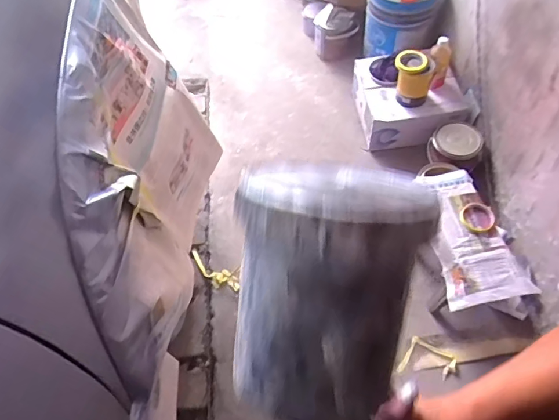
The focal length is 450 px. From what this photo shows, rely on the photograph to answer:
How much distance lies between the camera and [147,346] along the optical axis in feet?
2.81

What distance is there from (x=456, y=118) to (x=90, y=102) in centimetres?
129.4

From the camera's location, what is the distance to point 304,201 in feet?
0.59

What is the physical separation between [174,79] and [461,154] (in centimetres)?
98.7

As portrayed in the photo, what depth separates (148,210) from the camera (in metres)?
0.87

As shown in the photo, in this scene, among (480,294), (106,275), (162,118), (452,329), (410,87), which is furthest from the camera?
(410,87)

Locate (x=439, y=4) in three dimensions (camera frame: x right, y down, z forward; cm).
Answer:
(56.4, -72.5, 158.5)

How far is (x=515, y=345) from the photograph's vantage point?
1296 mm

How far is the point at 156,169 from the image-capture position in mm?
917

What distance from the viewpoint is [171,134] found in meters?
1.00

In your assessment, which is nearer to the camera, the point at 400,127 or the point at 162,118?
the point at 162,118

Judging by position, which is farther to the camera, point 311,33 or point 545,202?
point 311,33

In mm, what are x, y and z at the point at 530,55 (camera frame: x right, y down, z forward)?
(685, -421, 1227)

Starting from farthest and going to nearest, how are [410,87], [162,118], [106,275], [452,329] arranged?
[410,87], [452,329], [162,118], [106,275]

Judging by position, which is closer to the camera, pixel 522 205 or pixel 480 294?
pixel 480 294

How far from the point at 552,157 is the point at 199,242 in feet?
3.58

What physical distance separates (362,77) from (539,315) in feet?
3.29

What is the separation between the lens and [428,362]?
4.118 feet

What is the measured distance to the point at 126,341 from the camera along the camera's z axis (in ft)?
2.45

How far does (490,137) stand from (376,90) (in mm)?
421

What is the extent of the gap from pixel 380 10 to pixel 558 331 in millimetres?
1586

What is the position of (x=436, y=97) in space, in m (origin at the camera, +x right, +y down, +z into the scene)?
(0.556, -0.400, 1.594)

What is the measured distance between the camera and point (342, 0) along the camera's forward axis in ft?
6.62
